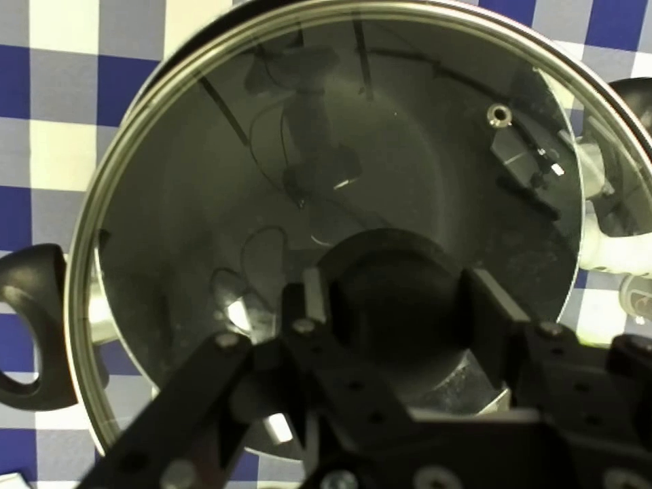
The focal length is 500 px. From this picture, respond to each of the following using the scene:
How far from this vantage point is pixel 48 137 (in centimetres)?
31.2

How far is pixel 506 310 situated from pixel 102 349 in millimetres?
156

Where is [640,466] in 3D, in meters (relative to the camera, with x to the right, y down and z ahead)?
(0.047, 0.033, 0.078)

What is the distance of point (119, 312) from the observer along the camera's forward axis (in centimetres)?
20.1

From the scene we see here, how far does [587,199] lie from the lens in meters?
0.21

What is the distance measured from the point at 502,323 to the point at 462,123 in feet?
0.32

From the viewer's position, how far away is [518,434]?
0.10m

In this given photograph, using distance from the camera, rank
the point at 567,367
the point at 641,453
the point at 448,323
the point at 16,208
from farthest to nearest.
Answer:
the point at 16,208
the point at 448,323
the point at 567,367
the point at 641,453

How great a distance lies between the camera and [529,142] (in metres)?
0.20

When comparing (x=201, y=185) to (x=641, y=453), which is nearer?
(x=641, y=453)

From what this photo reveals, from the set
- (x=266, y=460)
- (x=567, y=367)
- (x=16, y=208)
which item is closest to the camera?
(x=567, y=367)

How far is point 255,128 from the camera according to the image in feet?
0.66

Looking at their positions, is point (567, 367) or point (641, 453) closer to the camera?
point (641, 453)

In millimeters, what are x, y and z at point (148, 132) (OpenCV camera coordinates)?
(-70, -44, 192)

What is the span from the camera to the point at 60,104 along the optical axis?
12.19 inches

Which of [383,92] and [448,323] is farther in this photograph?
[383,92]

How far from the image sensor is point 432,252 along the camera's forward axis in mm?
164

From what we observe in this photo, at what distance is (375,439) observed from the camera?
8.3 centimetres

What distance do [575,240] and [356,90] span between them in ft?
0.35

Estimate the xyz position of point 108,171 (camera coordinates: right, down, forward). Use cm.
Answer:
(-8.5, -2.9, 19.1)

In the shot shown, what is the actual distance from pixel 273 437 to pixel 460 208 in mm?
122

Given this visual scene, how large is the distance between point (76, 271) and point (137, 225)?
3.0cm

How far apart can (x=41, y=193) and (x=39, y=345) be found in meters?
0.13
